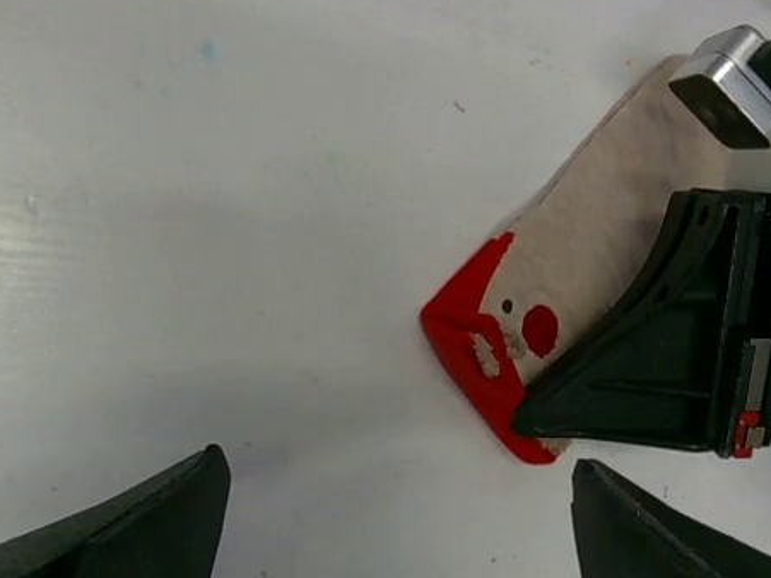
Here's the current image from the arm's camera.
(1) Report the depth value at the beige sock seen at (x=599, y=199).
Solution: 32.8 cm from the camera.
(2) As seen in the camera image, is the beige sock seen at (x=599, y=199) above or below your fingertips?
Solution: In the camera image, the beige sock seen at (x=599, y=199) is above the fingertips.
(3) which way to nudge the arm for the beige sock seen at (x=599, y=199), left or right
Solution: Right, no doubt.
